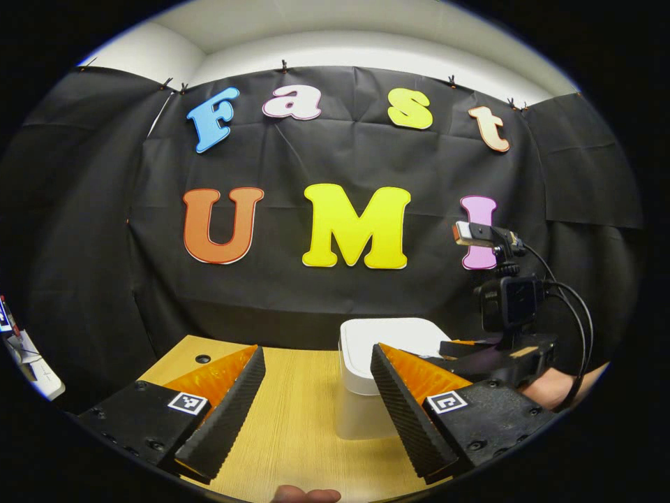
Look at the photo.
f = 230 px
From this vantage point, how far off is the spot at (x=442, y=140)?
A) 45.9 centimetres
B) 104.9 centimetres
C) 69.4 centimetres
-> C
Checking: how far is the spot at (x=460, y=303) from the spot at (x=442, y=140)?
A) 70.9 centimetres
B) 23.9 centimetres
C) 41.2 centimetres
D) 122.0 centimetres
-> A
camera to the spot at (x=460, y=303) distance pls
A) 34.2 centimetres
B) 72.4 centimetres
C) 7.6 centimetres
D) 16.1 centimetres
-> B
